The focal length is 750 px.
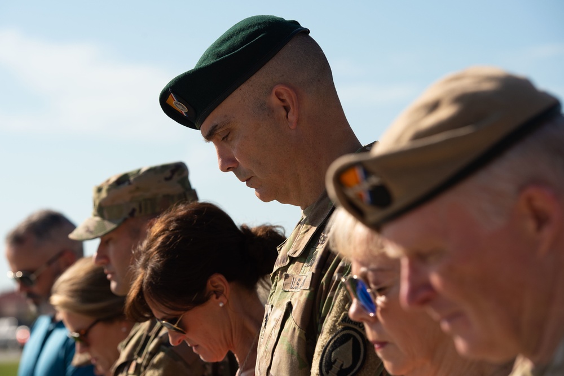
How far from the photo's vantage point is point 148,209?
5188 millimetres

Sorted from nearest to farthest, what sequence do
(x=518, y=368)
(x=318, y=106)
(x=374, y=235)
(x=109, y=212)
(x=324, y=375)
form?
(x=518, y=368) → (x=374, y=235) → (x=324, y=375) → (x=318, y=106) → (x=109, y=212)

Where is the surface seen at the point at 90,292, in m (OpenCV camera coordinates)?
(-1.45, 0.79, 5.64)

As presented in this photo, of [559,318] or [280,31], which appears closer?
[559,318]

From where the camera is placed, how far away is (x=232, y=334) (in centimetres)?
376

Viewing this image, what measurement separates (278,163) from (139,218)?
2.17 meters

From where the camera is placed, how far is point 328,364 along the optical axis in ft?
8.40

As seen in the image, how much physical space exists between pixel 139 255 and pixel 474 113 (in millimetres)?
2968

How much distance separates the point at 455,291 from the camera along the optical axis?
145 cm

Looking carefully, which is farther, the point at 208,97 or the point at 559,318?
the point at 208,97

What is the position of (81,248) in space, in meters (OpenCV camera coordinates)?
(-1.97, 0.59, 7.36)

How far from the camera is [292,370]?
2768 millimetres

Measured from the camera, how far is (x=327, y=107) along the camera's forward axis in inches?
129

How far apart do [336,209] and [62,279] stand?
11.6ft

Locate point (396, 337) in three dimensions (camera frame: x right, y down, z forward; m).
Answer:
(0.33, 0.43, 2.14)

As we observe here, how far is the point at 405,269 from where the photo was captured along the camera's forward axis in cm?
153

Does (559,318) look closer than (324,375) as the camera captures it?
Yes

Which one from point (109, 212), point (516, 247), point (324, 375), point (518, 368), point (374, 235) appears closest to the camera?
point (516, 247)

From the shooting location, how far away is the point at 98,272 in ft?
18.5

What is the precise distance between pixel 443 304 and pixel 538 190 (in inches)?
11.6

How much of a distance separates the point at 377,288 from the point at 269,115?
4.24ft

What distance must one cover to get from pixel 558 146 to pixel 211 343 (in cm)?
259

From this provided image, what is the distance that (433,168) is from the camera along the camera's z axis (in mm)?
1428
